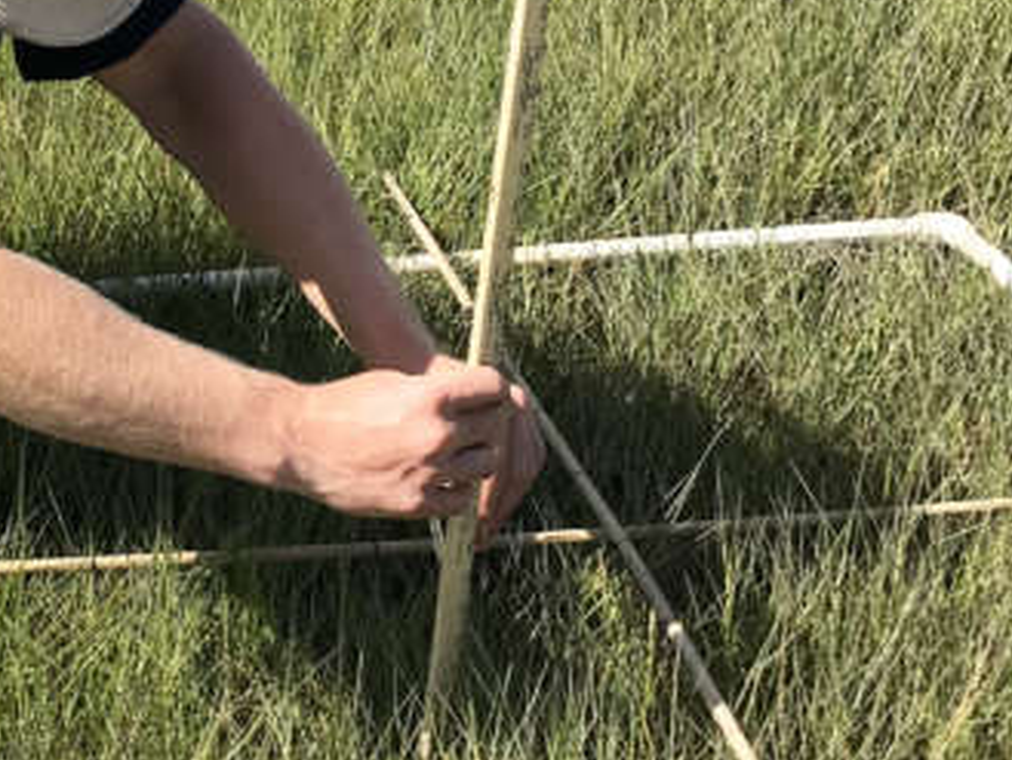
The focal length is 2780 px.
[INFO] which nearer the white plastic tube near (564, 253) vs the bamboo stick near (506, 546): bamboo stick
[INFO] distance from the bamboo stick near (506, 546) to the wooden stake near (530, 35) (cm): 61
